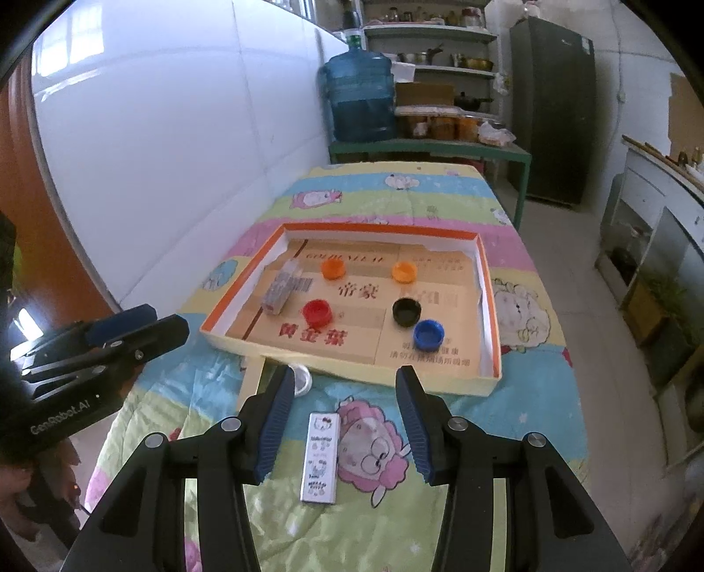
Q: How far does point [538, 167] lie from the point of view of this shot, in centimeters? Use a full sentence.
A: Relative to the camera, point [538, 167] sits at a depth of 143.8 cm.
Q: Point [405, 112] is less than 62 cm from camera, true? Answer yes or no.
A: no
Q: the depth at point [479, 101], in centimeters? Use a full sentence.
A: The z-distance from the camera to point [479, 101] is 145.6 cm.
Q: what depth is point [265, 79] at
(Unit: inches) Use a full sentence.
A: In this image, the depth of point [265, 79] is roughly 18.5 in.
